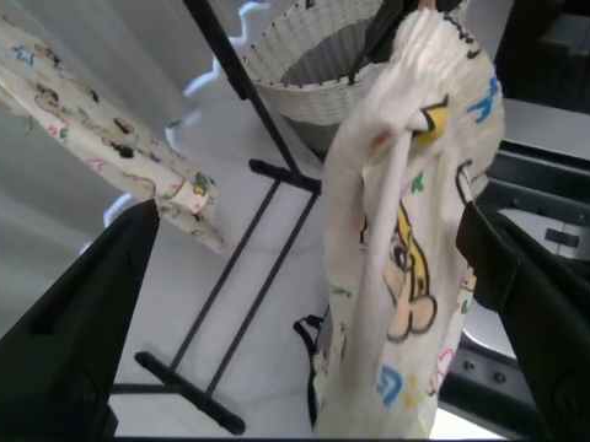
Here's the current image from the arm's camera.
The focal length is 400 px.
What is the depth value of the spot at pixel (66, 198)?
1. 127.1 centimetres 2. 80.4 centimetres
1
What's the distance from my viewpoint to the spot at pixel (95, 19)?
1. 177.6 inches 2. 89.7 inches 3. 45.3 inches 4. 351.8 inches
3
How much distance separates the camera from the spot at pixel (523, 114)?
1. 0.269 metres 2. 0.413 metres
2
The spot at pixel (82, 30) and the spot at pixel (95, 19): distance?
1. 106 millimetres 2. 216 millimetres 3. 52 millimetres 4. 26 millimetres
3
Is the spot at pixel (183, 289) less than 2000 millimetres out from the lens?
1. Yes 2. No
1
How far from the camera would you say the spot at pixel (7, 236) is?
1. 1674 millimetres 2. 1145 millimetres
2
